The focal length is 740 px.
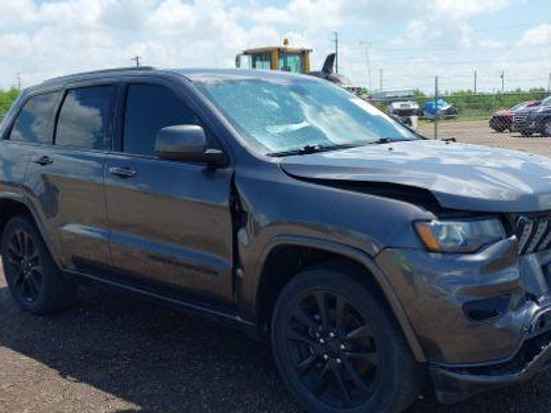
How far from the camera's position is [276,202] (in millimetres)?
3744

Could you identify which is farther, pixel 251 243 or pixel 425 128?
pixel 425 128

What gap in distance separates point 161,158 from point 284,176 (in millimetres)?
917

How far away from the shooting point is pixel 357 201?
343cm

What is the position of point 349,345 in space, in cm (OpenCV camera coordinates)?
(36, 67, 355)

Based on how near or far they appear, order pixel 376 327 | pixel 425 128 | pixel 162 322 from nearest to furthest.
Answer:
pixel 376 327 → pixel 162 322 → pixel 425 128

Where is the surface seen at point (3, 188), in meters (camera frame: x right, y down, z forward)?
(-2.16, -0.15, 5.92)

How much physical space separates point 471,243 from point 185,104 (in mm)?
2015

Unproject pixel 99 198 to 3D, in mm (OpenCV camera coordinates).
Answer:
(-1157, -51, 4880)

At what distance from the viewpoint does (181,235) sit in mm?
4295

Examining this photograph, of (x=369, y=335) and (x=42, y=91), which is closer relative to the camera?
(x=369, y=335)

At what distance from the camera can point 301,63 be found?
21846mm

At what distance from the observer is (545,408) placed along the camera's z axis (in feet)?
12.3

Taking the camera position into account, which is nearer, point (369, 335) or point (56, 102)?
point (369, 335)

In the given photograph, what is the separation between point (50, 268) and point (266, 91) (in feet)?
7.43

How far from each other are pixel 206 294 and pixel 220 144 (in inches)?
34.1

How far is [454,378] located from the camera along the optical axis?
318 centimetres

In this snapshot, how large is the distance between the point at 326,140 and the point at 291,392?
1.48 m

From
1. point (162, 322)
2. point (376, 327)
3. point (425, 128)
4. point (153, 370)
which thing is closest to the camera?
point (376, 327)

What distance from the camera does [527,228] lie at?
3.36 m

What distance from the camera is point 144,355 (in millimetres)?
4884

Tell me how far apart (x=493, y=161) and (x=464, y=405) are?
4.24 ft

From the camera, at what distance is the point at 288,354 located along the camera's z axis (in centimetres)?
382
